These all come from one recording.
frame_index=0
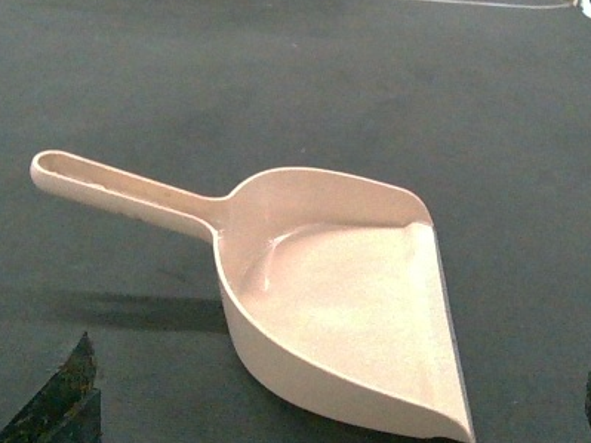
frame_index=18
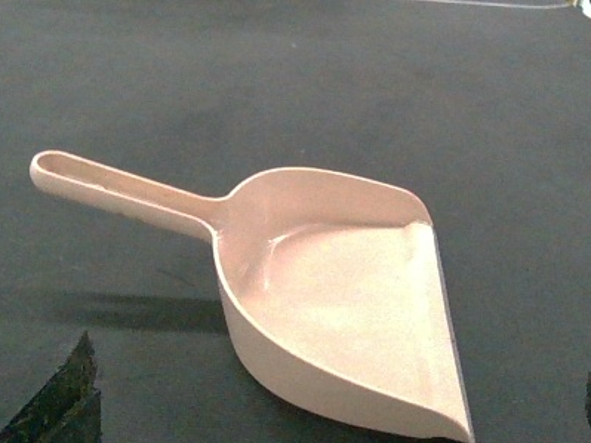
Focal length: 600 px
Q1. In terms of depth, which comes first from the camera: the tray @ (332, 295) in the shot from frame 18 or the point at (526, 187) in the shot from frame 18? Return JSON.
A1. {"answer": "tray @ (332, 295) in the shot from frame 18"}

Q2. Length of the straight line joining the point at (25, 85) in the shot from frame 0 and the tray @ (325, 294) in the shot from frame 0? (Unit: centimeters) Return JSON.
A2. {"answer_cm": 55.4}

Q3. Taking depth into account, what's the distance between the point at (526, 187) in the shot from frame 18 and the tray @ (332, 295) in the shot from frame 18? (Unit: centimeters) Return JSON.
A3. {"answer_cm": 28.3}

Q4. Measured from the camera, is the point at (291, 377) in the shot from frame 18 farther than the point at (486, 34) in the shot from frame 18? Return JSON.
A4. {"answer": false}

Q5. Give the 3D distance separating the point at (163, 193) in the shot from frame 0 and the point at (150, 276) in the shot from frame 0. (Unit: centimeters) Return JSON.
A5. {"answer_cm": 7.7}

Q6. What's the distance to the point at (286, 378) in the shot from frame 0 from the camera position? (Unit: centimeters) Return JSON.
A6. {"answer_cm": 32.5}

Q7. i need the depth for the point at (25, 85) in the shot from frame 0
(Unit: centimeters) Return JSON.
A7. {"answer_cm": 77.2}

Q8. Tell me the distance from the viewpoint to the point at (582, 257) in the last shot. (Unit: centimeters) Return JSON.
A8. {"answer_cm": 49.3}

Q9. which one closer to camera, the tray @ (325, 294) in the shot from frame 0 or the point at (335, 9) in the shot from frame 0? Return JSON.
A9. {"answer": "tray @ (325, 294) in the shot from frame 0"}

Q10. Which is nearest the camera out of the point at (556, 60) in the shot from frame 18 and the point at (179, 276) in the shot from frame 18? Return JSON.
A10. {"answer": "point at (179, 276) in the shot from frame 18"}

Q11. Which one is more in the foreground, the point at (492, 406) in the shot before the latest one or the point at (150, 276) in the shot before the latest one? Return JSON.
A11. {"answer": "point at (492, 406) in the shot before the latest one"}

